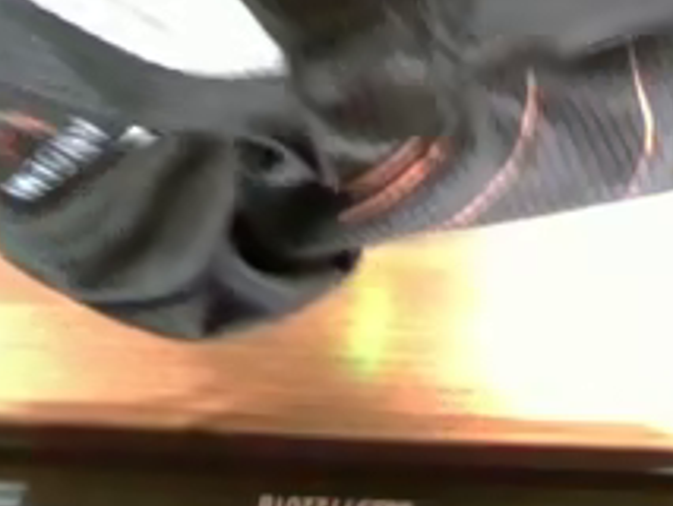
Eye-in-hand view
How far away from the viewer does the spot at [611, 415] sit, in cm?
27.3
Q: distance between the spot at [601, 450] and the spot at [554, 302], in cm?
9.4
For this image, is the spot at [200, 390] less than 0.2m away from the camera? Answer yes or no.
No.
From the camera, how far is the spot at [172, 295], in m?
0.169
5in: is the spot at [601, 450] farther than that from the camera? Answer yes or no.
Yes.
